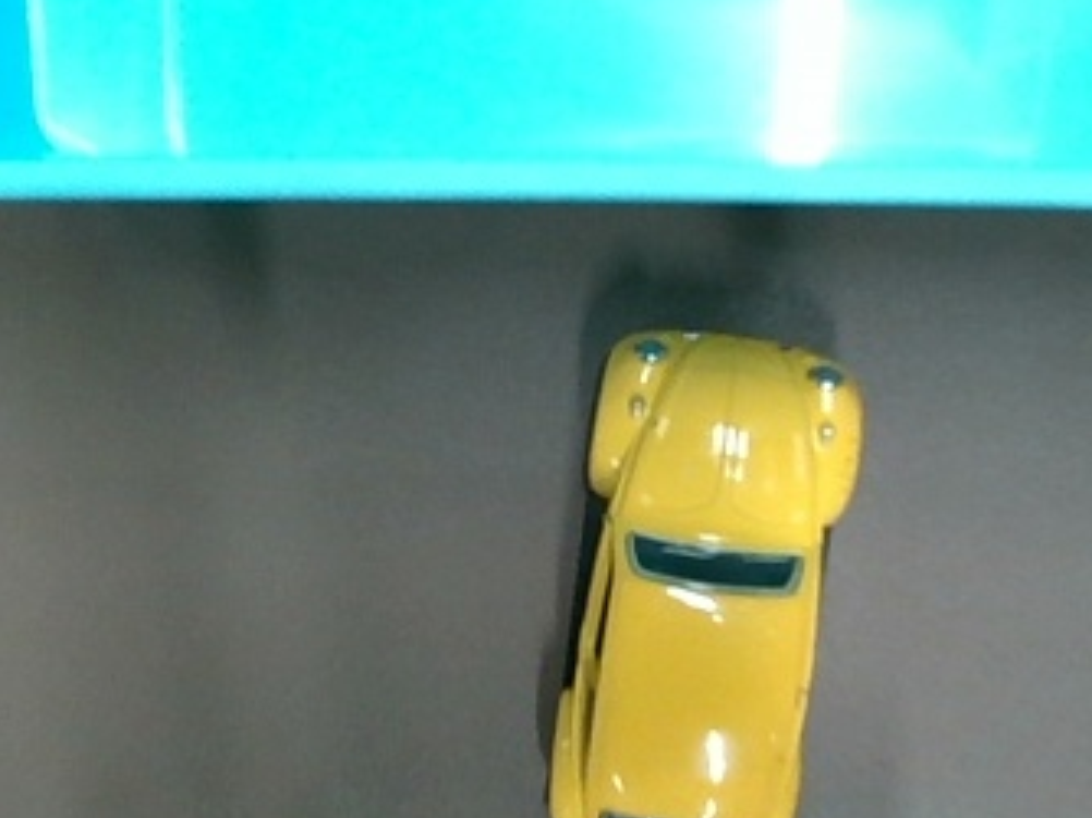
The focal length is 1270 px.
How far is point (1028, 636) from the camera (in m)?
0.257
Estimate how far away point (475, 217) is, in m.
0.237
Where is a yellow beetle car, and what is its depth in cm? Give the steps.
Position in the image: (727, 440)
Edges: (588, 599), (814, 632)
Size in pixels = √((814 − 588)² + (632 − 599)²) = 228 px
Real size ≈ 4.0 cm
Distance = focal length × real size ÷ size in pixels = 1270 × 4.0 ÷ 228 = 22.3 cm
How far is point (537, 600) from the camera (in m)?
0.252
